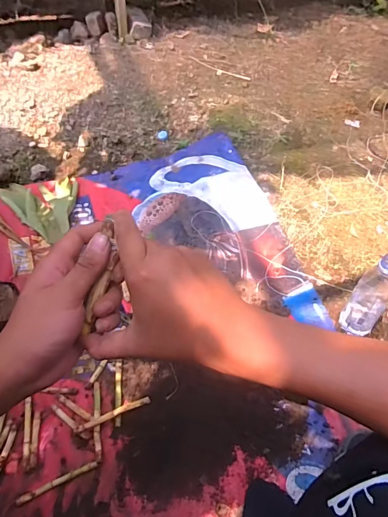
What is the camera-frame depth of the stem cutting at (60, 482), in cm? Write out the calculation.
Opposite edges: (15, 503), (98, 462)
Real span across the line of sight ≈ 15.6 cm
Apparent span = sqrt((98 - 15)^2 + (503 - 462)^2) = 93 px
Focal length ≈ 400 px
Distance = focal length * real span / apparent span = 400 * 15.6 / 93 = 67.1 cm
